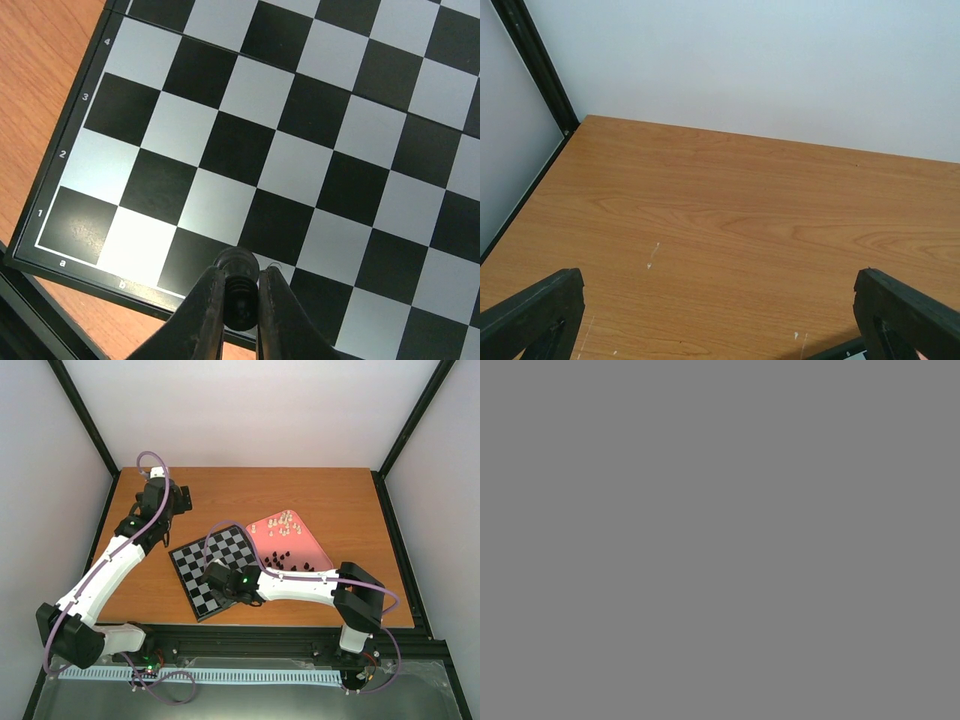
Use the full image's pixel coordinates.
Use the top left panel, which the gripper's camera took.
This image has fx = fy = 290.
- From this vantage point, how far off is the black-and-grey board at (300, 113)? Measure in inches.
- I'd estimate 6.0in.
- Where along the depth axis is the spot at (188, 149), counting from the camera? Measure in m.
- I'd estimate 0.151m.
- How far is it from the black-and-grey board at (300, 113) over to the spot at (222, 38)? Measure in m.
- Just about 0.057m.
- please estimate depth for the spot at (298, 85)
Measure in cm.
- Around 15.4cm.
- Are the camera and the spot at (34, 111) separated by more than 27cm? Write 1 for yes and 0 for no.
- 0
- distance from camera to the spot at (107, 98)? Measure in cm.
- 15.2cm.
